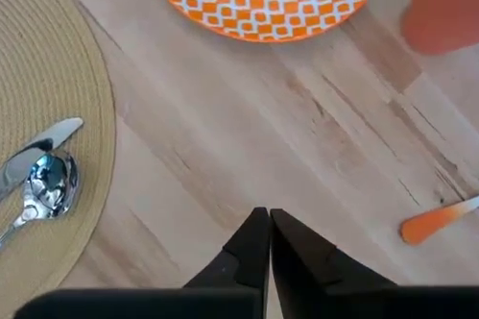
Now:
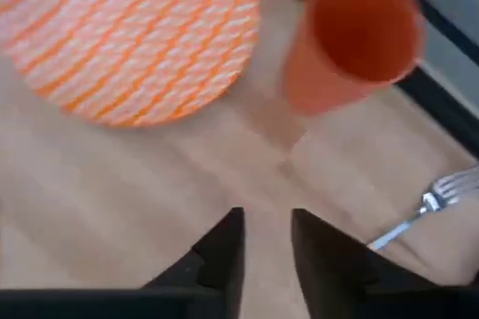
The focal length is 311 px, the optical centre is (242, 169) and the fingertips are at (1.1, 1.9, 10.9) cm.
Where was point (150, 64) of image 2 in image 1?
out of view
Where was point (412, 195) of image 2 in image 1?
out of view
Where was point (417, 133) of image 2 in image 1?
out of view
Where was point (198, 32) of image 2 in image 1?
out of view
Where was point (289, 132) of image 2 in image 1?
[405, 72]
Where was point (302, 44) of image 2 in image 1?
out of view
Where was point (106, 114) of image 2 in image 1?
[230, 28]
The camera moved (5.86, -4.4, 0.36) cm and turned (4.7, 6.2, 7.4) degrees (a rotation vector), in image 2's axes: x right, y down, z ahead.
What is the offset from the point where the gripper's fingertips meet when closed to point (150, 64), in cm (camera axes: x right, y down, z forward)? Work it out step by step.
In image 1: out of view, so can't triangulate
Depth ≈ 26.6 cm
Right of the camera = (x − centre x) × depth / focal length = (150 − 242) × 26.6 / 311 = -7.9 cm
Down from the camera = (y − centre y) × depth / focal length = (64 − 169) × 26.6 / 311 = -9.0 cm
From the fingertips = (right, down, depth) − fingertips = (-7.9, -9.0, 26.6) − (1.1, 1.9, 10.9) = (-9.0, -10.9, 15.7) cm
Would closing now pinch that exact spot? no
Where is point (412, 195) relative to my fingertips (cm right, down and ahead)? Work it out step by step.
In image 1: out of view, so can't triangulate
Depth ≈ 29.5 cm
Right of the camera ≈ 16.3 cm
Down from the camera ≈ 2.4 cm
From the fingertips = (right, down, depth) − fingertips = (16.3, 2.4, 29.5) − (1.1, 1.9, 10.9) = (15.2, 0.5, 18.6) cm
Would closing now pinch that exact spot? no
